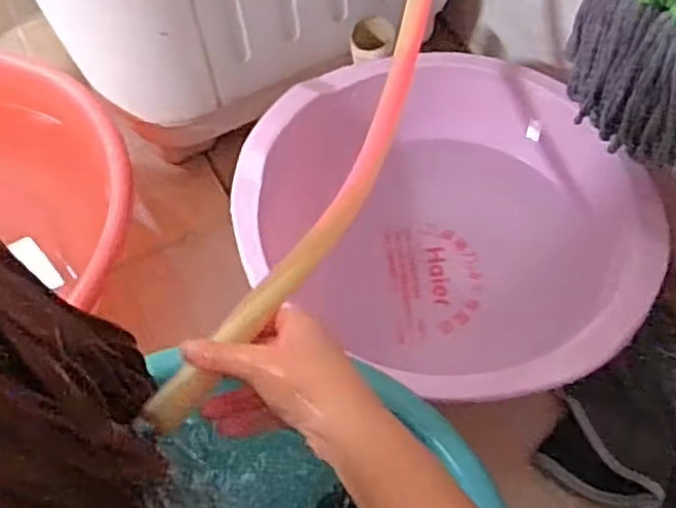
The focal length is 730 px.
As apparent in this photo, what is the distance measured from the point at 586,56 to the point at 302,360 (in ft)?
1.171

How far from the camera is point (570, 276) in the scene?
75.4cm

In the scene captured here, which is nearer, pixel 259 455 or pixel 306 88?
pixel 259 455

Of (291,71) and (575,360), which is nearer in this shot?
(575,360)

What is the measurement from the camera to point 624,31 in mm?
525

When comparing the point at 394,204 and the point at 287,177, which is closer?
the point at 287,177

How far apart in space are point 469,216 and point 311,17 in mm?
276

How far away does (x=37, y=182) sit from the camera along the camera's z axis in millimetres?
922

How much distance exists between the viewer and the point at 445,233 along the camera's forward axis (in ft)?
2.742

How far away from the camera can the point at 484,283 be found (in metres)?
0.799

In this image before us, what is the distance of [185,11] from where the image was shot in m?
0.714

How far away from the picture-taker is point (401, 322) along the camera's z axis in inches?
31.27

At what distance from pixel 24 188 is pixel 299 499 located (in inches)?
22.03

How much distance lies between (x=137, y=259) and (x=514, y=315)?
465mm

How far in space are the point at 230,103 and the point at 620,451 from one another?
0.551 meters

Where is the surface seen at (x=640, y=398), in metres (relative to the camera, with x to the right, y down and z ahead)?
(0.296, 0.142, 0.703)

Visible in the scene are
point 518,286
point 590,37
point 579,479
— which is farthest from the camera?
point 518,286

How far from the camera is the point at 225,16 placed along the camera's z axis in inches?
29.03

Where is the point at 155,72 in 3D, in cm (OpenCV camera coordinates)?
(-19.1, -19.0, 78.2)

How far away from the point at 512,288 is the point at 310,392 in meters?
0.449

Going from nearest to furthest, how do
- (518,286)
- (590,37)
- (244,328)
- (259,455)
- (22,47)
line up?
(244,328), (590,37), (259,455), (518,286), (22,47)

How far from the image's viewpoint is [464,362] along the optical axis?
743 mm

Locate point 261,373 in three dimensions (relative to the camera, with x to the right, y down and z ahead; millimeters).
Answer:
(-42, 65, 402)
